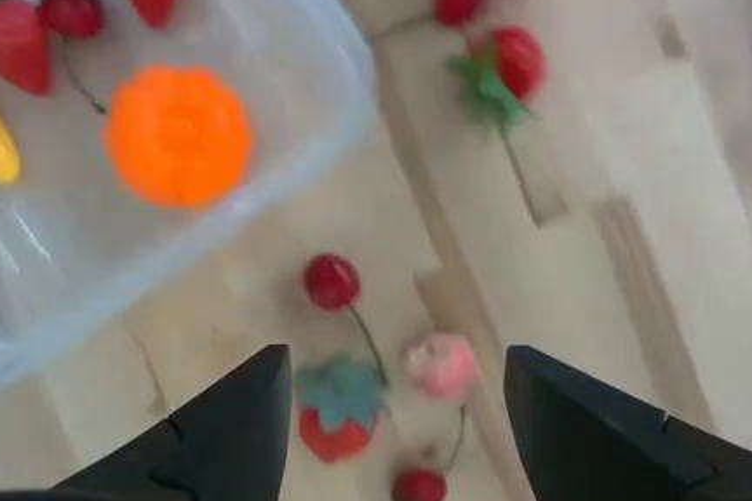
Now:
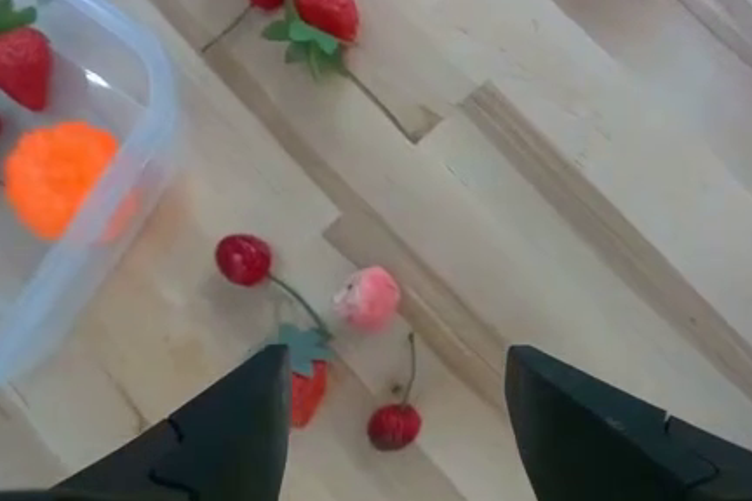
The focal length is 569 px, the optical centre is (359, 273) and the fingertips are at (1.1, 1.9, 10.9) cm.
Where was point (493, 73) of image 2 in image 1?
[635, 189]
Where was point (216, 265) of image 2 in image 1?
[302, 277]
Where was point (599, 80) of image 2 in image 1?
[725, 234]
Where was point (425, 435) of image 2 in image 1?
out of view
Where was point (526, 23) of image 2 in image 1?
[683, 153]
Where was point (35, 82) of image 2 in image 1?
out of view
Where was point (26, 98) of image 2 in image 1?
[150, 13]
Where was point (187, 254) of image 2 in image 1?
[266, 247]
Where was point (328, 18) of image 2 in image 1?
[518, 76]
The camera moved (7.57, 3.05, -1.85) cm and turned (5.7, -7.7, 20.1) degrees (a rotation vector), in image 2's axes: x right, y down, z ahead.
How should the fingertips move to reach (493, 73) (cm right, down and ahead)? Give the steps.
In image 1: (635, 189)
Lens distortion: small
Without the rotation = (635, 189) rotated by (-5.7, 7.7, -20.1) degrees = (689, 133)
Parallax in x = 689 - 493 = 196 px
Pixels from centre = 689 - 359 = 330 px
Depth = (focal length * move right - pixels from centre * move ahead) / parallax = (569 * 7.57 - 330 * (-1.85)) / 196 = (4307.33 - (-610.5)) / 196 = 4917.83 / 196 = 25.1 cm
Right of the camera = (x - centre x) * depth / focal length = (493 - 359) * 25.1 / 569 = 5.9 cm
Down from the camera = (y - centre y) * depth / focal length = (73 - 273) * 25.1 / 569 = -8.8 cm
From the fingertips = (right, down, depth) - fingertips = (5.9, -8.8, 25.1) - (1.1, 1.9, 10.9) = (4.8, -10.7, 14.2) cm
Between the fingers? no
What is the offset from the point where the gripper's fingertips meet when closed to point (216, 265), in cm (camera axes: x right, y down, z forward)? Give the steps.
In image 1: (302, 277)
Lens distortion: small
Without the rotation = (302, 277) rotated by (-5.7, 7.7, -20.1) degrees = (392, 339)
Parallax in x = 392 - 216 = 176 px
Pixels from centre = 392 - 359 = 33 px
Depth = (focal length * move right - pixels from centre * move ahead) / parallax = (569 * 7.57 - 33 * (-1.85)) / 176 = (4307.33 - (-61.05)) / 176 = 4368.38 / 176 = 24.8 cm
Right of the camera = (x - centre x) * depth / focal length = (216 - 359) * 24.8 / 569 = -6.2 cm
Down from the camera = (y - centre y) * depth / focal length = (265 - 273) * 24.8 / 569 = -0.3 cm
From the fingertips = (right, down, depth) - fingertips = (-6.2, -0.3, 24.8) - (1.1, 1.9, 10.9) = (-7.3, -2.2, 13.9) cm
Between the fingers? no
